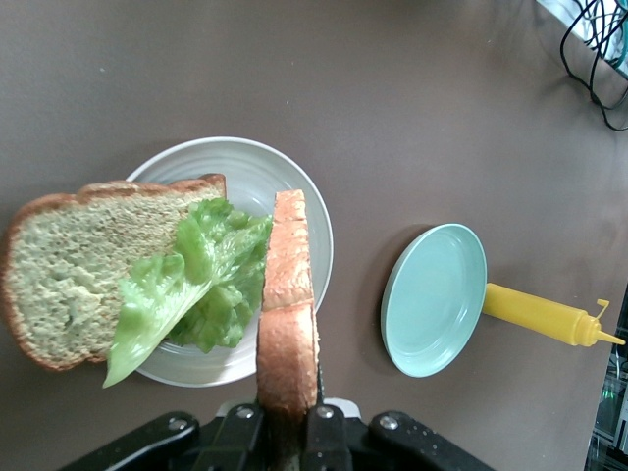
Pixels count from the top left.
Quick sanity check: the green plate near [435, 299] more than 80 centimeters out from the camera? Yes or no? No.
Quick sanity check: the flat slice near [69, 270] more than 9 centimeters out from the camera? Yes or no? Yes.
Quick sanity check: the held slice near [288, 314] more than 29 centimeters out from the camera? Yes or no? No.
Quick sanity check: the surface at [79, 212] more than 10 centimeters out from the camera? Yes or no? Yes.
Quick sanity check: the surface at [591, 381] more than 200 centimeters out from the camera? Yes or no? No.
Quick sanity check: the surface at [232, 203] more than 65 centimeters out from the camera? Yes or no? No.
